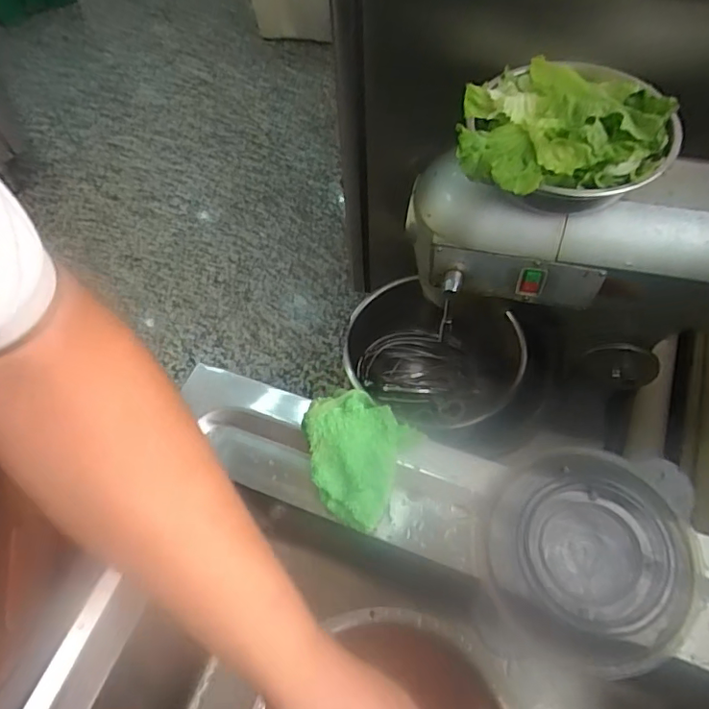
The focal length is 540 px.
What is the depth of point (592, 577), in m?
0.433
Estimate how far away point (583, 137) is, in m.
0.597
